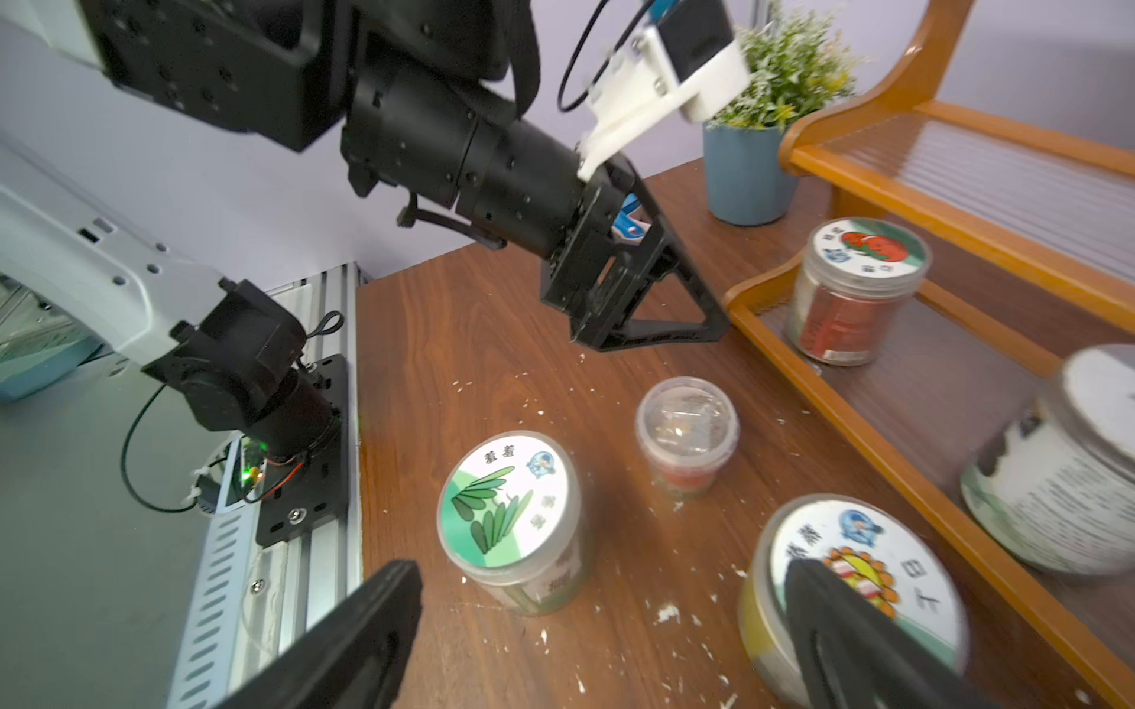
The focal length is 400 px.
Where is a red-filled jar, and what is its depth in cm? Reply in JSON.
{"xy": [865, 267], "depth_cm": 29.9}
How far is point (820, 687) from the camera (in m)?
0.077
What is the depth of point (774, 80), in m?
0.411
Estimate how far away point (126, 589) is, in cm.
33.0
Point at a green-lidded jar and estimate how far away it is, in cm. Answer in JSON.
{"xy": [514, 535], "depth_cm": 22.6}
